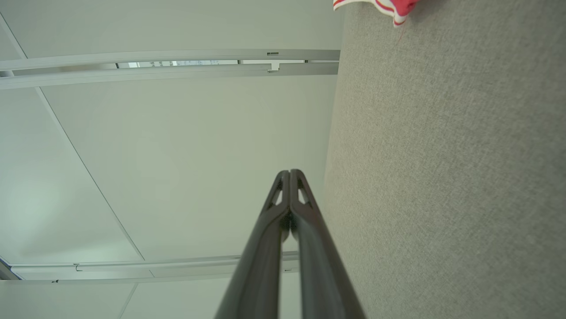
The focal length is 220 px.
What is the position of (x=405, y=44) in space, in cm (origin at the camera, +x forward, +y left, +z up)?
(19.4, -11.2, 10.3)

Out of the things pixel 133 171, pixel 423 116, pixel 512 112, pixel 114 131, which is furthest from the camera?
pixel 133 171

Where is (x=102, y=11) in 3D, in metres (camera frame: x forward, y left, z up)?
(0.588, 0.508, 0.417)

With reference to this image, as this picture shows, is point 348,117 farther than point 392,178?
Yes

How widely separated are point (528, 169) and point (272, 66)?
0.682 m

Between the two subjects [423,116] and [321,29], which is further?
[321,29]

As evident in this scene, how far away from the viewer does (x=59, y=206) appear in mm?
975

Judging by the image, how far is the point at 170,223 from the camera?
1075mm

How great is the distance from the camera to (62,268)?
121.1 cm

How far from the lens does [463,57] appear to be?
14.0 centimetres

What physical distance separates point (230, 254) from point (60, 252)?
948 millimetres

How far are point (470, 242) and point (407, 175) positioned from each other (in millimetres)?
72

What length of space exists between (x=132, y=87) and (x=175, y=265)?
1.008 metres

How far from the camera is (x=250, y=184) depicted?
956mm

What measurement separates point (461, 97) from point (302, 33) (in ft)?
2.001

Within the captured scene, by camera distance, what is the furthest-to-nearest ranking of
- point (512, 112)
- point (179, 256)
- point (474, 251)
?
1. point (179, 256)
2. point (474, 251)
3. point (512, 112)

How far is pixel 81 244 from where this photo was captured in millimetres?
1130

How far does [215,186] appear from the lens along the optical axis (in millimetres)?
954

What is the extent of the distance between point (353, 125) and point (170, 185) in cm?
87.4

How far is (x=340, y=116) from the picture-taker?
390 mm

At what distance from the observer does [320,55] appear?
2.253ft

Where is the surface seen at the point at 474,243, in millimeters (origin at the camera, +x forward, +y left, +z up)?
(143, -130, -58)
